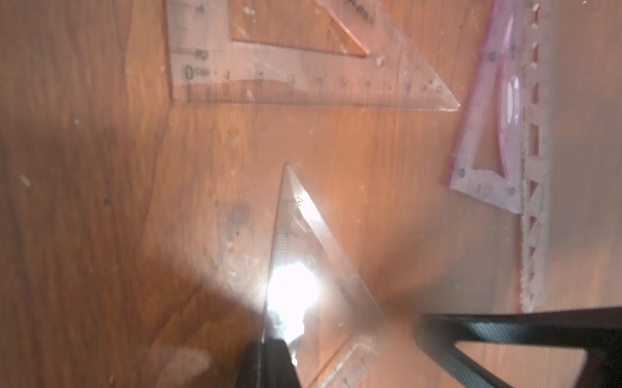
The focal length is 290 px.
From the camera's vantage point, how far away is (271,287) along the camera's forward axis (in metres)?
0.096

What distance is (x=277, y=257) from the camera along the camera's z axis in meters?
0.096

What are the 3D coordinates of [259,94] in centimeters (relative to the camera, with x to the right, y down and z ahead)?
(-1.5, -2.7, 8.3)

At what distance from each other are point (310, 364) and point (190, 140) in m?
0.088

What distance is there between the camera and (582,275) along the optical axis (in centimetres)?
24.8

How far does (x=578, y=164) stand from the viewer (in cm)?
21.0

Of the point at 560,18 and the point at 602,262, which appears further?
the point at 602,262

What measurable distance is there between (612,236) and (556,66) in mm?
170

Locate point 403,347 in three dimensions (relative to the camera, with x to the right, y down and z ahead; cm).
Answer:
(4.1, 6.5, 14.2)

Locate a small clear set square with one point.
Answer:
[312,278]

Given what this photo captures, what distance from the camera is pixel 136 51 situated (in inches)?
2.50

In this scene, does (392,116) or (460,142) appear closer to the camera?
(392,116)

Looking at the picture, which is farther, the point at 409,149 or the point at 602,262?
the point at 602,262

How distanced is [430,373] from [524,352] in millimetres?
99

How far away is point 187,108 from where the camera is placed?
7.2 cm

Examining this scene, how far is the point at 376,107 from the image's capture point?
109mm

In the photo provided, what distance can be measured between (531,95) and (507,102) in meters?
0.022

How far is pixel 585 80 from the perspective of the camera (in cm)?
19.6
